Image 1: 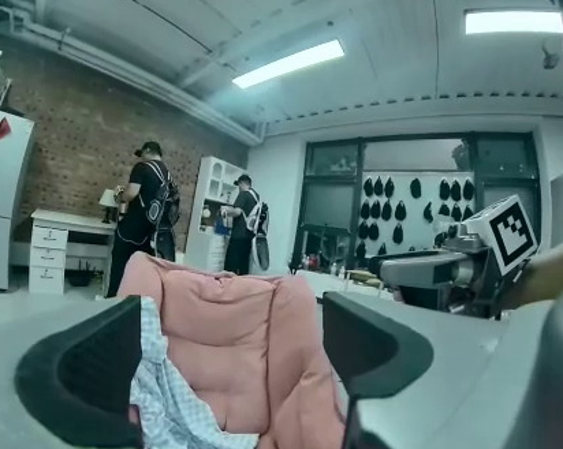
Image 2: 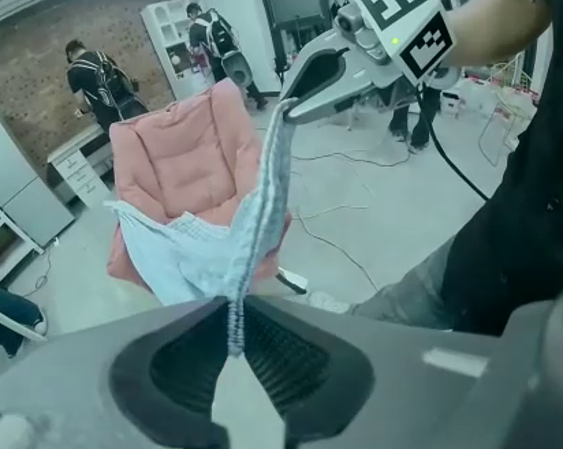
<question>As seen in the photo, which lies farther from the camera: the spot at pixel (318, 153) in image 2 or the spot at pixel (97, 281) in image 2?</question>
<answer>spot at pixel (318, 153) in image 2</answer>
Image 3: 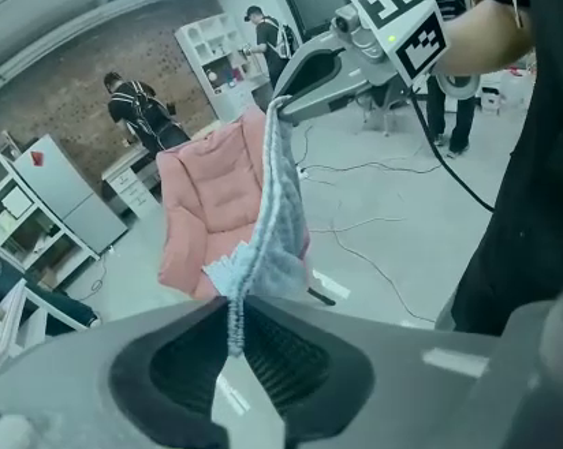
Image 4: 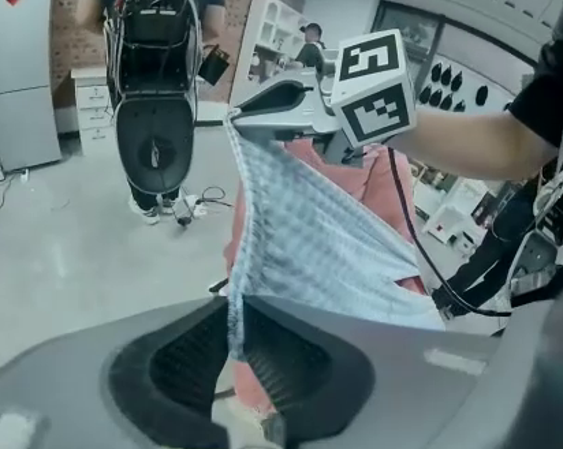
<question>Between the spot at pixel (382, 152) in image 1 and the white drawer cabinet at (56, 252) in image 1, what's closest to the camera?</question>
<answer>white drawer cabinet at (56, 252) in image 1</answer>
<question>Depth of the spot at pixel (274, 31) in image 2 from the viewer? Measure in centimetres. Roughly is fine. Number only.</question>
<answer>234</answer>
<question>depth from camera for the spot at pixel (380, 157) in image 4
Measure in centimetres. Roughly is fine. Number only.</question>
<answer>74</answer>
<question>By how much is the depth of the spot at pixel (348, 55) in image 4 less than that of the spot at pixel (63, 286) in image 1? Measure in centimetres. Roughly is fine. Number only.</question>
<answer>102</answer>
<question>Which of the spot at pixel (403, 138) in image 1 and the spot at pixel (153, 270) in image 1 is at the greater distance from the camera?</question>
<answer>spot at pixel (403, 138) in image 1</answer>
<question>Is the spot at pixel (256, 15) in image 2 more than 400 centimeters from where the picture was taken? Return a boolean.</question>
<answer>false</answer>
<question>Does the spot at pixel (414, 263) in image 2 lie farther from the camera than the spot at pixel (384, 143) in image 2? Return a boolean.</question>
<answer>false</answer>
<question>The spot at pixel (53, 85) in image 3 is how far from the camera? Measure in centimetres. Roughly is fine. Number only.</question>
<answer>115</answer>
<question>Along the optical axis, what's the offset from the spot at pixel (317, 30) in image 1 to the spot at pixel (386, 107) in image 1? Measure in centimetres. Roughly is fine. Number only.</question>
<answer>111</answer>
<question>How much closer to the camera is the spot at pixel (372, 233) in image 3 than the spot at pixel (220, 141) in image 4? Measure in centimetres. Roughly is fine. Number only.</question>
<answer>101</answer>
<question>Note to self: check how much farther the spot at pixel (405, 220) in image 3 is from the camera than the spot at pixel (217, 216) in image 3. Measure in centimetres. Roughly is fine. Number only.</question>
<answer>22</answer>
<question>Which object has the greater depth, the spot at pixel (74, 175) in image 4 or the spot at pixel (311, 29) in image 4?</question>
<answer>spot at pixel (311, 29) in image 4</answer>
